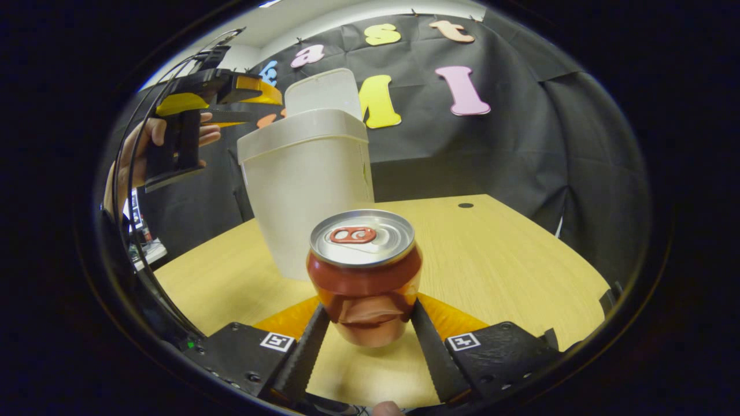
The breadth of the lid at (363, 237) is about 51 millimetres.
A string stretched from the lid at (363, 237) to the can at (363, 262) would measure 17 millimetres.
